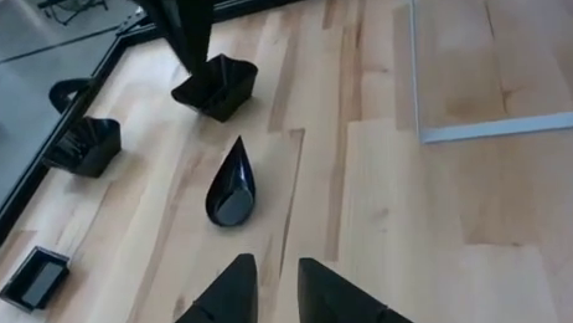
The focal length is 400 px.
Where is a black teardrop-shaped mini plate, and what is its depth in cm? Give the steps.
Pixel: (232, 191)
Endpoints: (219, 225), (248, 161)
Span in the image = sqrt((248 - 219)^2 + (225 - 161)^2) = 70 px
True span: about 6.4 cm
Distance = focal length * true span / span in the image = 400 * 6.4 / 70 = 36.6 cm
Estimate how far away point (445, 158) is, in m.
0.33
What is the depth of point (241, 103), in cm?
47.2
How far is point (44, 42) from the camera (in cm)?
365.5
